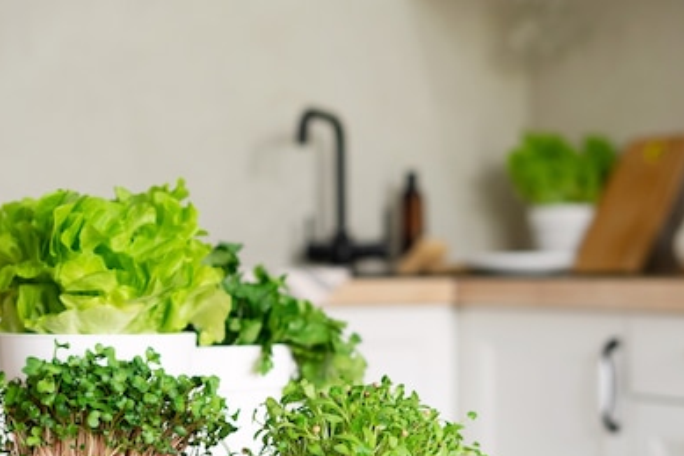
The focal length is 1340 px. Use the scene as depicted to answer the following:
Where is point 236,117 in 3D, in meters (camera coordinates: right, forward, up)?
(-0.26, 3.32, 0.28)

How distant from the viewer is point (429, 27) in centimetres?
364

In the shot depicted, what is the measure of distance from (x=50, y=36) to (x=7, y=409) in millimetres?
2411

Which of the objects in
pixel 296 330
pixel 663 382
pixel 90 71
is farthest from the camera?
pixel 90 71

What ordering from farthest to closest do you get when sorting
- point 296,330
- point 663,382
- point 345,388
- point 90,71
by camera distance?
point 90,71 → point 663,382 → point 296,330 → point 345,388

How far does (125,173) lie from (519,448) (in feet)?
3.71

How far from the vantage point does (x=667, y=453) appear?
8.27ft

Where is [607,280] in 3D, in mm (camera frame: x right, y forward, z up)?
(517, 2620, -103)

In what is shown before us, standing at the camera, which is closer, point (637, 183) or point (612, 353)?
point (612, 353)

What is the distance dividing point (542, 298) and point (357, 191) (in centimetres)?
89

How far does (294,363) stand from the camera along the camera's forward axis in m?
1.06

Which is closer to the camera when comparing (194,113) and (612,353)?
(612,353)

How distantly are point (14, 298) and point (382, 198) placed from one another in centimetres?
271

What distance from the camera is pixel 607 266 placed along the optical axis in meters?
3.18

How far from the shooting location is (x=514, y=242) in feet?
12.3

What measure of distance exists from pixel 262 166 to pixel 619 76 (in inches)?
37.6

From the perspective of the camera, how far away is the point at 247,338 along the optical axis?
987 millimetres

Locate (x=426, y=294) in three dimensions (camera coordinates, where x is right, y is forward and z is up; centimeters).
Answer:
(18, 289, -14)

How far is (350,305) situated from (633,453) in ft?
2.11

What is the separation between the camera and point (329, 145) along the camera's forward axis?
11.4 ft

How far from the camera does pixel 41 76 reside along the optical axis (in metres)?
3.09

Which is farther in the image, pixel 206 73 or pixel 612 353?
pixel 206 73

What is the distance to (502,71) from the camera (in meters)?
3.78
